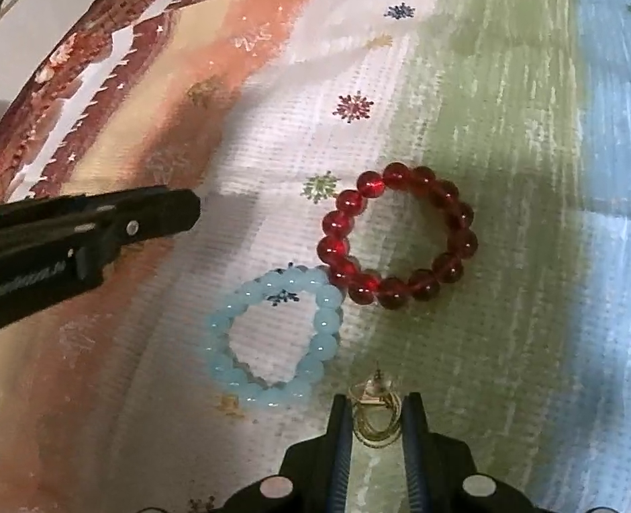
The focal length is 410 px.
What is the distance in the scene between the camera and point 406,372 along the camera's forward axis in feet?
0.520

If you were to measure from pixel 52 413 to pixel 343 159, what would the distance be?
239mm

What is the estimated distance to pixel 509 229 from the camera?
6.70 inches

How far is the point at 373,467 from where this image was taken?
14.6 centimetres

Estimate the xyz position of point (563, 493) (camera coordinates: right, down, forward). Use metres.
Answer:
(0.090, 0.087, 0.113)

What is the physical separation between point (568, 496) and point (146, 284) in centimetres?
23.9

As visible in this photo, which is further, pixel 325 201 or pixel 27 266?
pixel 325 201

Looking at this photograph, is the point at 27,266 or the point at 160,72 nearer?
the point at 27,266

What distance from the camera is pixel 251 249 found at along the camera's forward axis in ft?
0.703

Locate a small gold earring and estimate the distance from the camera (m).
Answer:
[376,417], 0.121 m

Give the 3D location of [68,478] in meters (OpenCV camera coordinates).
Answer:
(-0.155, 0.123, 0.189)

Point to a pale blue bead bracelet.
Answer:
(276,339)

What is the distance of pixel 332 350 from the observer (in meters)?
0.173

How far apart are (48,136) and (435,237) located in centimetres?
47.0

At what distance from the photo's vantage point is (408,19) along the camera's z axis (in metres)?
0.266

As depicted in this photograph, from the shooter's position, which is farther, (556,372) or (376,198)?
(376,198)

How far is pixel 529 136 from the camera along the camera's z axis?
0.621ft

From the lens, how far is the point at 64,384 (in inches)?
8.63

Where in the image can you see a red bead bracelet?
(398, 238)

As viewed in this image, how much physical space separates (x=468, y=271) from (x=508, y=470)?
85 millimetres
